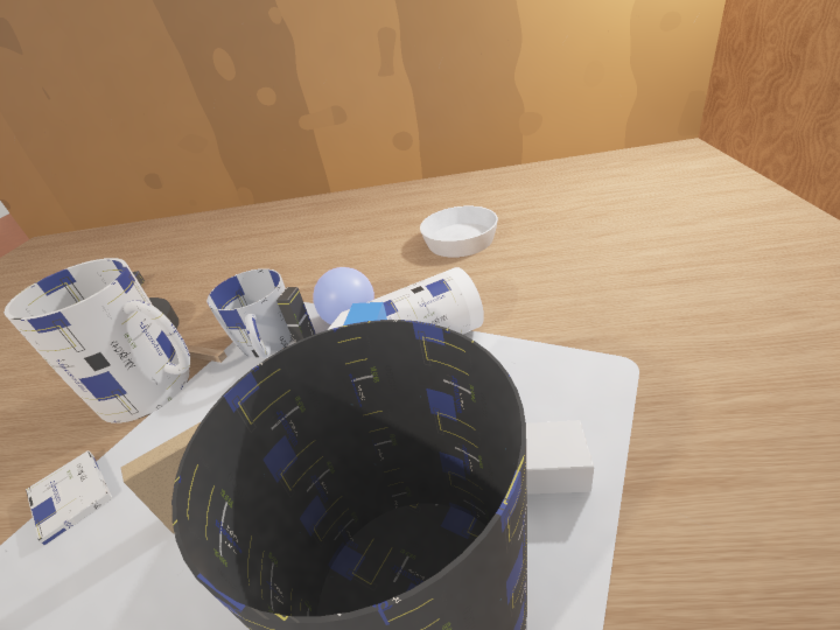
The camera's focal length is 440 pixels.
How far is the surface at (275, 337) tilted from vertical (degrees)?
9
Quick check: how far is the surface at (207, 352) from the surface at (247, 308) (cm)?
9.6
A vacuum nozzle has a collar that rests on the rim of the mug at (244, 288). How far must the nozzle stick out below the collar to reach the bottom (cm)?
6.4
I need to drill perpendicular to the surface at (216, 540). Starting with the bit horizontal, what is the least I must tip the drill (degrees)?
1
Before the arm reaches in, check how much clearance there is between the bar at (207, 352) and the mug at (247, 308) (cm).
1.4
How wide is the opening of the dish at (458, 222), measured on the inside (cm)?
10.4
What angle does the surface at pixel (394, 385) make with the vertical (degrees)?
1
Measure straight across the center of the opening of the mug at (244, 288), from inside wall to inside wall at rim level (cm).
7.6
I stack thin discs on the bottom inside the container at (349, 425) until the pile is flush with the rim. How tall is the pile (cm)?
16.1
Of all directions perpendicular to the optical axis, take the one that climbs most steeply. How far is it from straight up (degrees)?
36
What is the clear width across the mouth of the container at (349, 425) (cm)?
12.8
